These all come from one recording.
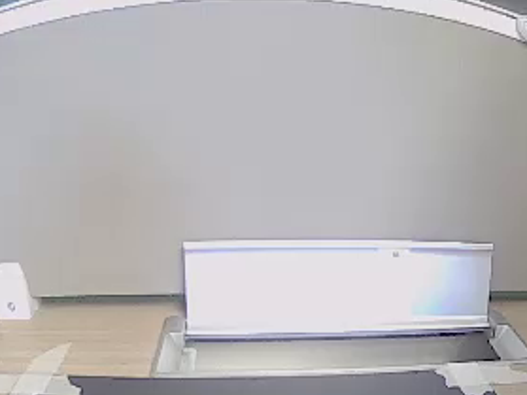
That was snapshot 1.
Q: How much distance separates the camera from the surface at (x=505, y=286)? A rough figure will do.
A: 52 centimetres
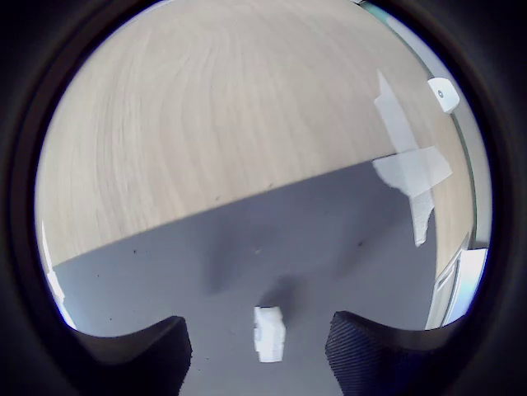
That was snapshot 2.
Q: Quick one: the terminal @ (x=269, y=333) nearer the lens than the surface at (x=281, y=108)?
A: yes
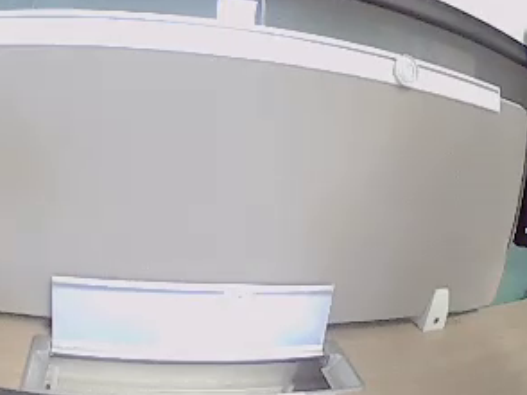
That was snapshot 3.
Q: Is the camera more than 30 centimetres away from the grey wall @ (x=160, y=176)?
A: yes
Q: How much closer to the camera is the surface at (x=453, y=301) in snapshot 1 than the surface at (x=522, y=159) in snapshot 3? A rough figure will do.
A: 12 centimetres
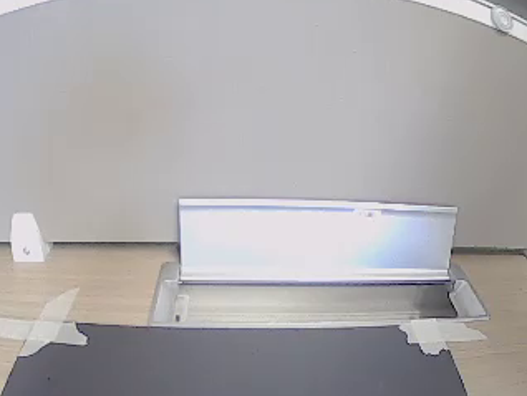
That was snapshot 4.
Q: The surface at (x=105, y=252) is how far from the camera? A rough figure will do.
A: 53 centimetres
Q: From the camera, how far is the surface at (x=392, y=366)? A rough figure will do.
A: 36 centimetres
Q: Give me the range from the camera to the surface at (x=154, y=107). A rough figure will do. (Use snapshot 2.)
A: 10 centimetres
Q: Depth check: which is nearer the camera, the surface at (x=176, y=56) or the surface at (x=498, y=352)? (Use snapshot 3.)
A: the surface at (x=176, y=56)
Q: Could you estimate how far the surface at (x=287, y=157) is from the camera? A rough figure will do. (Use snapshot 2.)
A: 11 centimetres
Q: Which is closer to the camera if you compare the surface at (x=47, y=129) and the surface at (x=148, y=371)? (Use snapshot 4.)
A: the surface at (x=148, y=371)
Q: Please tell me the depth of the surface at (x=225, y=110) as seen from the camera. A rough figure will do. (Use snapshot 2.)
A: 11 centimetres
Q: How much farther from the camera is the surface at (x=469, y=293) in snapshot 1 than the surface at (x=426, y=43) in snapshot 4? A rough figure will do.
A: 8 centimetres
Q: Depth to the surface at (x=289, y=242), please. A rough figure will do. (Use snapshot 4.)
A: 50 centimetres
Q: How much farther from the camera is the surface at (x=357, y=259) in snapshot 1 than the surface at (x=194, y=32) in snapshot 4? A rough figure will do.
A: 8 centimetres
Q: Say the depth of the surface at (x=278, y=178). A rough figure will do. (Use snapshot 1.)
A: 49 centimetres
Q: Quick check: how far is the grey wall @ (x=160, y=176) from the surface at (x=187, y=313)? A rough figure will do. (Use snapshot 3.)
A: 15 centimetres
